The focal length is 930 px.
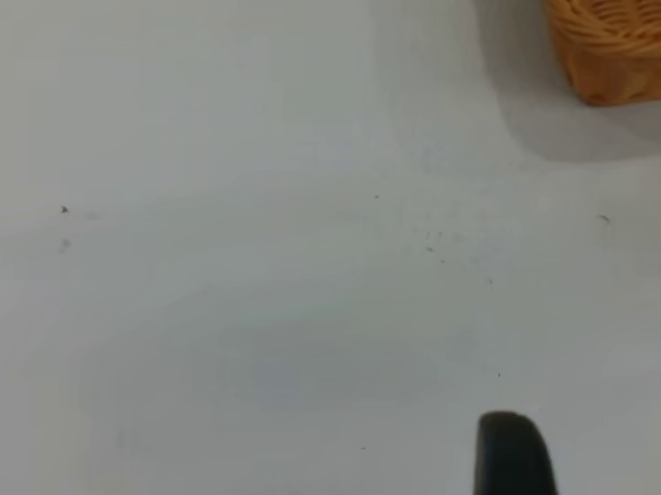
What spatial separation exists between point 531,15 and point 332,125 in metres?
0.142

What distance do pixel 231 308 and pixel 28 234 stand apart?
0.116 metres

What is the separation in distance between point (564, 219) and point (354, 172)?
0.115 metres

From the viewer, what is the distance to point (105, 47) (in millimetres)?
551

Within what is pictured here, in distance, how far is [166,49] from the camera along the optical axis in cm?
55.0

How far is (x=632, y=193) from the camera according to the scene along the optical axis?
0.495 m

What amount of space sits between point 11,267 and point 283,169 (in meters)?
0.149

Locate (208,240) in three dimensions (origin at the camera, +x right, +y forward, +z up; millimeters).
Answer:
(-63, 487, 4)

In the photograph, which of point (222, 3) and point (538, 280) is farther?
point (222, 3)

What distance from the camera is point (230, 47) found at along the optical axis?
0.549 m

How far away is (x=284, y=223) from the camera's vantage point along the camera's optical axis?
49.1 cm

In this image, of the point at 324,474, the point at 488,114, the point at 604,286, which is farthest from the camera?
the point at 488,114

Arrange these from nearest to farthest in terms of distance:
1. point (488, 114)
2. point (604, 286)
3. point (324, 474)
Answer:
point (324, 474)
point (604, 286)
point (488, 114)

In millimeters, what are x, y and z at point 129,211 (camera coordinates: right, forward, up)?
(-106, 497, 19)

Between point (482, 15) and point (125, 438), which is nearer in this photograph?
point (125, 438)

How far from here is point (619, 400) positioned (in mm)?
438

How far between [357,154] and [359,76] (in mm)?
54

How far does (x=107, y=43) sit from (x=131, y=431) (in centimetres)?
23.8

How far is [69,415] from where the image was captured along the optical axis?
0.443 metres

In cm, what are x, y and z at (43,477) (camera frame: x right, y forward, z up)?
(-13.0, 42.9, -10.5)

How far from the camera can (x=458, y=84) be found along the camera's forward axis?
534mm

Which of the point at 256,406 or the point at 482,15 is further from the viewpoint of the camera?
the point at 482,15

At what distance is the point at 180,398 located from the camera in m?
0.445
